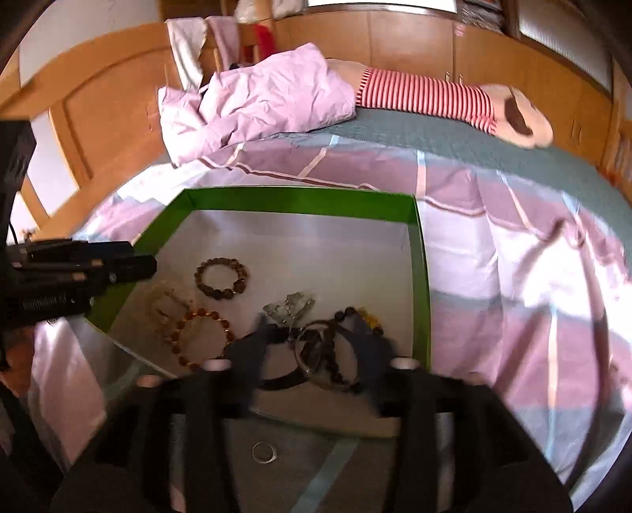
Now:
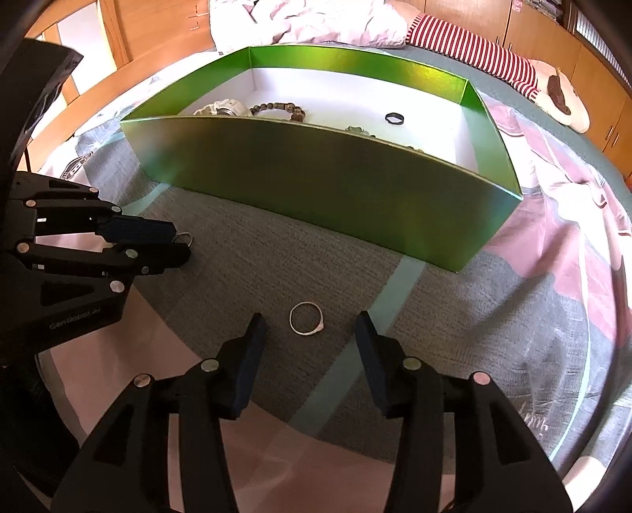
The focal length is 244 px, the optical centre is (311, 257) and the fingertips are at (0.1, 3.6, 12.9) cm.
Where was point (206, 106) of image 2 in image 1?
[155, 288]
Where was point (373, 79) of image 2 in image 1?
[312, 217]
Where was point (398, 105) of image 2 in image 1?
[342, 239]
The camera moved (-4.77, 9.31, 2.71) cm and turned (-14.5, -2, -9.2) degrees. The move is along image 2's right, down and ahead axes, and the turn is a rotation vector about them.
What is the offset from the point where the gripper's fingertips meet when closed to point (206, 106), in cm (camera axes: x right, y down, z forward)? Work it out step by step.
Match in image 1: (155, 288)
Lens distortion: too large to triangulate
Depth: about 17.9 cm
Right of the camera: about -9.7 cm
Down from the camera: about -14.0 cm
Offset = (right, down, depth) - fingertips = (-9.7, -14.0, 17.9) - (0.1, 3.6, 12.9) = (-9.8, -17.6, 5.0) cm
If I closed now, would that point be between the fingertips? no
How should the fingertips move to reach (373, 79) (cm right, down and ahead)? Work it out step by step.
Match in image 1: (312, 217)
Lens distortion: too large to triangulate
Depth: about 21.0 cm
Right of the camera: about 6.8 cm
Down from the camera: about -19.7 cm
Offset = (right, down, depth) - fingertips = (6.8, -19.7, 21.0) - (0.1, 3.6, 12.9) = (6.7, -23.3, 8.1) cm
If I closed now, would that point be between the fingertips? no
